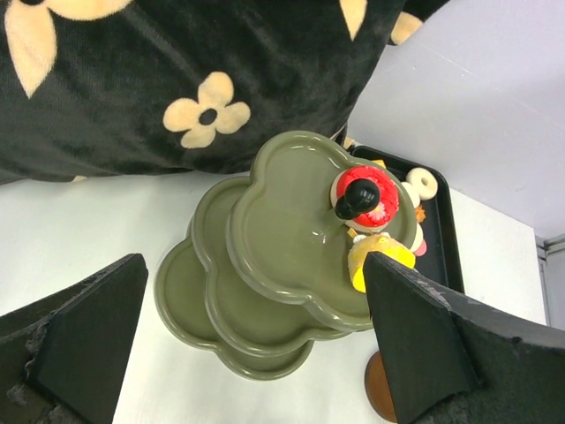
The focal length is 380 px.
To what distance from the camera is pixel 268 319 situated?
0.43 m

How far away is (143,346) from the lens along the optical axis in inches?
19.02

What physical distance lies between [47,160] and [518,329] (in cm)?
47.3

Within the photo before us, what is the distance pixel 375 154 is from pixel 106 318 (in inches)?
28.61

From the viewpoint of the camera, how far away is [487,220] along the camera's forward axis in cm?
86.8

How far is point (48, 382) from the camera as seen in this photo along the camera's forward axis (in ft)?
0.25

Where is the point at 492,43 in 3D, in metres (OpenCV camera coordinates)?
(0.307, -0.247, 0.576)

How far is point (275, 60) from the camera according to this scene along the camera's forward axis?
1.441 feet

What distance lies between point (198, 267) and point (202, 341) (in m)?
0.10

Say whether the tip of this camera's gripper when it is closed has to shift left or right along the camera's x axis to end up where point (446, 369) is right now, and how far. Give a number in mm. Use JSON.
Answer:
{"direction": "right", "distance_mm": 48}

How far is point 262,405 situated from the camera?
51.6 centimetres

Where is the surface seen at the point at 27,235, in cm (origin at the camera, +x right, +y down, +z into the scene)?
(-33.3, 3.1, 47.5)

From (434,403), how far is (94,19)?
390 millimetres

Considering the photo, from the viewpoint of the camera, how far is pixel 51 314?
83 mm

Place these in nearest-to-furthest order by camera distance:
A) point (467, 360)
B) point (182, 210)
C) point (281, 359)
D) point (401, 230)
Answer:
point (467, 360), point (401, 230), point (281, 359), point (182, 210)

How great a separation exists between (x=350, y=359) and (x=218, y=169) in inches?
14.01

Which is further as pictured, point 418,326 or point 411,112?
point 411,112

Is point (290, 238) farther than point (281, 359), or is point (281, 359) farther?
point (281, 359)

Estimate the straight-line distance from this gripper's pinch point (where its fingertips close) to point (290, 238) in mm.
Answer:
204

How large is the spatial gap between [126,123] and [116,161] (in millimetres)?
66

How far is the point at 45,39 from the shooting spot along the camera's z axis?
32.5 cm

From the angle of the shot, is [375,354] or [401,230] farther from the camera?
[375,354]

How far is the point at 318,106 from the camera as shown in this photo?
51.1cm

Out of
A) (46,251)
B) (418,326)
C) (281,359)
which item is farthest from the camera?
(281,359)

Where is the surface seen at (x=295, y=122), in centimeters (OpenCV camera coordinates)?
(1.6, -12.1, 51.7)

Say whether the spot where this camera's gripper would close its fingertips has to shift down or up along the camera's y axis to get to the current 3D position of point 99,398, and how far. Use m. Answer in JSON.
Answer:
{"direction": "down", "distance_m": 0.033}

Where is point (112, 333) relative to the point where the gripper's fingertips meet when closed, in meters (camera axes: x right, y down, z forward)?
(-0.040, 0.018, -0.037)
